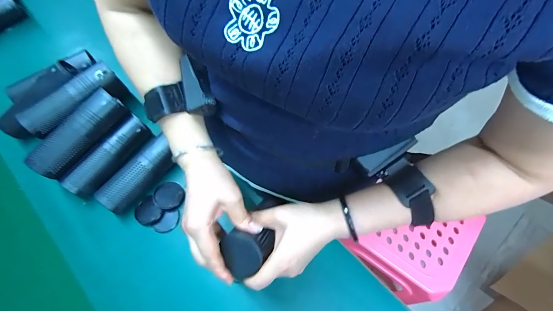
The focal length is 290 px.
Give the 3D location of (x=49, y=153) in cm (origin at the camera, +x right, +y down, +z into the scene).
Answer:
(-36.2, -0.4, 45.6)

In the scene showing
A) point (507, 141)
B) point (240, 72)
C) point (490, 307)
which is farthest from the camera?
point (490, 307)

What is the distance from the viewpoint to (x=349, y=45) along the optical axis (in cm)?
15.3

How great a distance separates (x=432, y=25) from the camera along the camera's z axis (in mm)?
137

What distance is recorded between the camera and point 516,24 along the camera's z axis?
0.422ft

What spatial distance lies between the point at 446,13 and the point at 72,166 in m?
0.553

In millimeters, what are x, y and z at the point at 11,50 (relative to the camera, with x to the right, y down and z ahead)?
(-667, -264, 721)

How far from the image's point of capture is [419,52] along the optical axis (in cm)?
14.3

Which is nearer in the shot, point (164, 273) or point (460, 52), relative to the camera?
point (460, 52)

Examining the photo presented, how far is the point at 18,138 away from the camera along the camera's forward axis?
549mm

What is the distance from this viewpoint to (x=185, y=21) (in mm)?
192

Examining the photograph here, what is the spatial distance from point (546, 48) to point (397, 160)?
19.9 centimetres

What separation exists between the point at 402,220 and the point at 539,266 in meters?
0.856

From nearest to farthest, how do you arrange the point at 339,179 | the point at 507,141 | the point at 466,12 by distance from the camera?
the point at 466,12, the point at 507,141, the point at 339,179

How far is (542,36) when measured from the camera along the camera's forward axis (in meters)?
0.128

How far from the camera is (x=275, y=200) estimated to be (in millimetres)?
439

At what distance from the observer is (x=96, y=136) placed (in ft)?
1.598

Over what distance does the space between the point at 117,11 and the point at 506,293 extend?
1168 mm

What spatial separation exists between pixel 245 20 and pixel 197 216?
8.13 inches

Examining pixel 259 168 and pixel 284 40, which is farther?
pixel 259 168

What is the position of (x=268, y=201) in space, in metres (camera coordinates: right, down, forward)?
(-0.012, 0.071, 0.441)

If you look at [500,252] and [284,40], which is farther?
[500,252]

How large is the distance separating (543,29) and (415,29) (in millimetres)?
53
